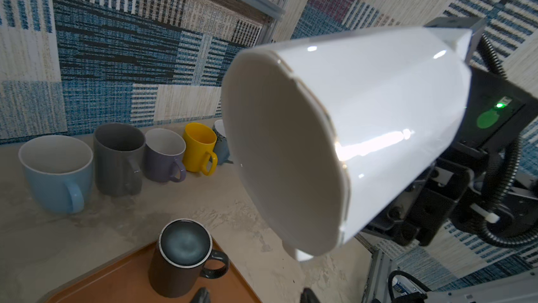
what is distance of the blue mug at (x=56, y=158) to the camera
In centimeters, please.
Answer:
about 35.6 cm
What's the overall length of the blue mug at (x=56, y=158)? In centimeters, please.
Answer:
about 11.8 cm
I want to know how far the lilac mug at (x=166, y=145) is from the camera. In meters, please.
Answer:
about 0.513 m
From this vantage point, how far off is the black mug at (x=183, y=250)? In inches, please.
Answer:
about 12.4 in
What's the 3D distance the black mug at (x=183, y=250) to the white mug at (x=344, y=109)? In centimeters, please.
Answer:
about 31.2 cm
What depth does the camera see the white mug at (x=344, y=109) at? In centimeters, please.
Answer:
about 5.8 cm
